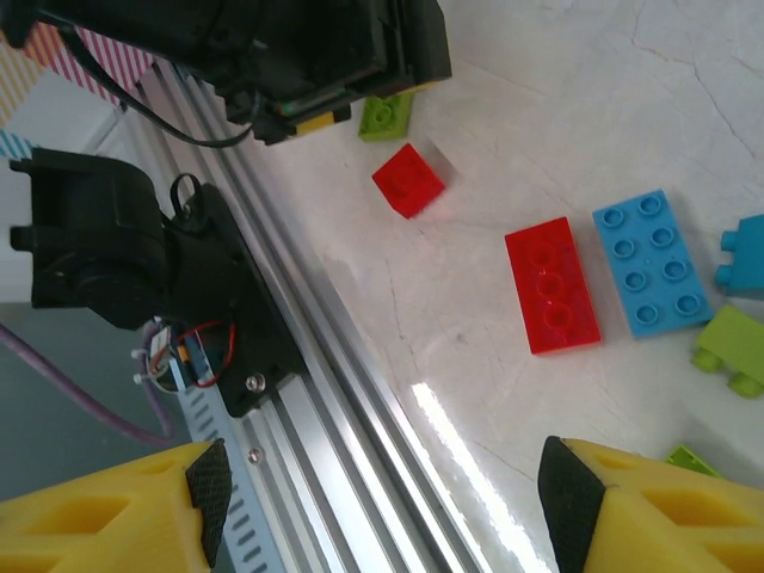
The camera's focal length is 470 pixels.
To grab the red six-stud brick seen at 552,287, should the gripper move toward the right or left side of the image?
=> right
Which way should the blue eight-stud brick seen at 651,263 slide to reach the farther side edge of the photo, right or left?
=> left
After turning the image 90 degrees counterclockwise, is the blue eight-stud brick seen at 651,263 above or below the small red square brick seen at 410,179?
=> above
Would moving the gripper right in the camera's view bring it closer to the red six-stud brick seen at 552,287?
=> yes
